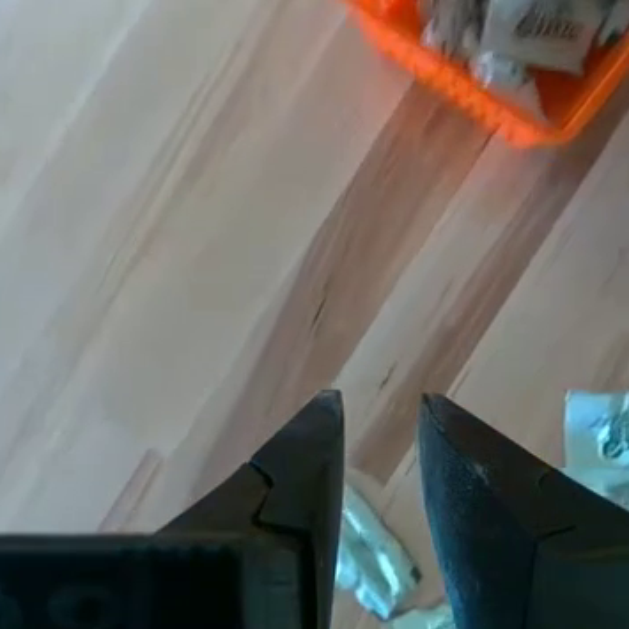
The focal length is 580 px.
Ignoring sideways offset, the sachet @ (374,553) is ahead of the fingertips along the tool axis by 10.4 centimetres.
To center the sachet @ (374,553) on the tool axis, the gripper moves 0.7 centimetres right and 12.4 centimetres down.
